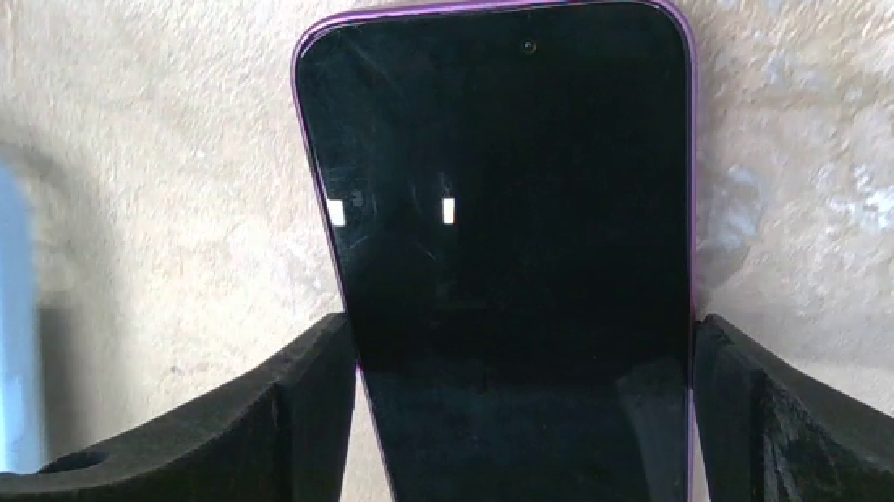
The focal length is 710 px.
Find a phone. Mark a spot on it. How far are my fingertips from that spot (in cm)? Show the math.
Where the fingertips would meet: pixel (527, 329), depth ~ 15.0 cm
Phone: pixel (515, 263), depth ~ 13.5 cm
Ahead = object depth - fingertip depth = 13.5 - 15.0 = -1.5 cm
Right of the fingertips ~ -0.2 cm
Down from the fingertips ~ -1.4 cm
Distance = sqrt(ahead**2 + right**2 + down**2) = sqrt((-1.5)**2 + (-0.2)**2 + (-1.4)**2) = 2.1 cm
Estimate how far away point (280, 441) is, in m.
0.100
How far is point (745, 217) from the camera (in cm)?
14.0
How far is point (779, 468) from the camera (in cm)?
9.6
